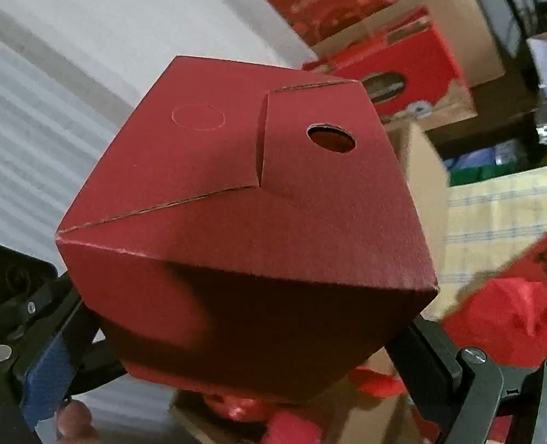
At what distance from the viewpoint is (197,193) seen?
80mm

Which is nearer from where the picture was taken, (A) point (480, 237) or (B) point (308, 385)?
(B) point (308, 385)

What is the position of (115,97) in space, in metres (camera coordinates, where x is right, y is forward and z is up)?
(-0.201, 0.377, 0.158)

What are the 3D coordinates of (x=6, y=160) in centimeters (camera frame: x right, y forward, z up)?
(-36.0, 34.6, 7.5)

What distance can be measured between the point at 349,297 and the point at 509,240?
322 millimetres

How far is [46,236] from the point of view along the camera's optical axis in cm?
41.4

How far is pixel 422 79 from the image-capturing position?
548 millimetres

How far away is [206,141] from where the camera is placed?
3.70 inches

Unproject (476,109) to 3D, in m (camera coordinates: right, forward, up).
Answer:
(0.435, 0.585, 0.220)

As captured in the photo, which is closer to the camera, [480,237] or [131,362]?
[131,362]

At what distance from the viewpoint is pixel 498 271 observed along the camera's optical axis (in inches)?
11.39

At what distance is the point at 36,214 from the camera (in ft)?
1.304

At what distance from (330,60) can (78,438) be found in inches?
27.06

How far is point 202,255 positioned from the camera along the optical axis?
0.225ft

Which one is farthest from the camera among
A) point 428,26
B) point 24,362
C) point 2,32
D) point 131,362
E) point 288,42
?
point 288,42

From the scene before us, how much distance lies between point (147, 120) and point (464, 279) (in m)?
0.341

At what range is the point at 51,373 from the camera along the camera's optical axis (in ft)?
0.221

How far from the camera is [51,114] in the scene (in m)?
0.356

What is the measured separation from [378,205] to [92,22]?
1.425ft

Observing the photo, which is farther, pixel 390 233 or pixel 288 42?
pixel 288 42

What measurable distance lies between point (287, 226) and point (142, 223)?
33mm

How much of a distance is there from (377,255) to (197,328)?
0.051 meters

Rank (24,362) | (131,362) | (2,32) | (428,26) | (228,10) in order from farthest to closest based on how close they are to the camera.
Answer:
(228,10)
(428,26)
(2,32)
(131,362)
(24,362)
